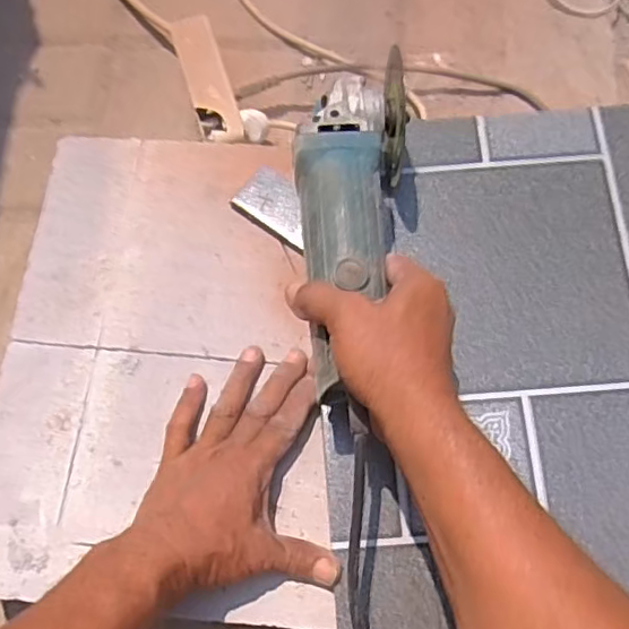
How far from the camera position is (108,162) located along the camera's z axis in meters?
0.60

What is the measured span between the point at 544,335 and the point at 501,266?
6.6cm

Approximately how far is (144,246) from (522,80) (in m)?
0.43

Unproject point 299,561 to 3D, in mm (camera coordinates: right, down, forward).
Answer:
(-11, 173, 446)

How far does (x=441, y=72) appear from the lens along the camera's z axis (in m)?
0.71

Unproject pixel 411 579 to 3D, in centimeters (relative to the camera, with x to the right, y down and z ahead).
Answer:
(6.8, 18.6, 44.5)

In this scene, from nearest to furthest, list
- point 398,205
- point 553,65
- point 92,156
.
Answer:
point 398,205
point 92,156
point 553,65

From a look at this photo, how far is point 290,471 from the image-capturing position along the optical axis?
494 millimetres

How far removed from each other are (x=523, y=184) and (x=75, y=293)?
1.279 ft

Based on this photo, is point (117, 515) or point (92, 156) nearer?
point (117, 515)

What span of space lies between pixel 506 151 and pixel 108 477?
42.4 centimetres

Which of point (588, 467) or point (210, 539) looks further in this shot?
point (588, 467)

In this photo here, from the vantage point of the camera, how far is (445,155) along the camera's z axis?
1.853 feet

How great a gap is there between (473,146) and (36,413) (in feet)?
1.39

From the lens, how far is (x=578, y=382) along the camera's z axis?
0.49 metres

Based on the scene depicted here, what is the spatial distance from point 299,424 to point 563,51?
0.51 m

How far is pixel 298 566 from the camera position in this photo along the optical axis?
44.5cm

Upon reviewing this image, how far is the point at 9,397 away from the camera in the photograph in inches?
20.77

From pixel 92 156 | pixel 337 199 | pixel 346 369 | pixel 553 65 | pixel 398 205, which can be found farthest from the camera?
pixel 553 65

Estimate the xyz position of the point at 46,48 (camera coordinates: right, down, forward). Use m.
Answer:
(-0.299, -0.296, 0.750)

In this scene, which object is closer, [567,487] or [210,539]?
[210,539]

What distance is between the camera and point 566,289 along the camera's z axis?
1.701 ft

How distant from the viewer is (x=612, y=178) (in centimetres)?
54.7
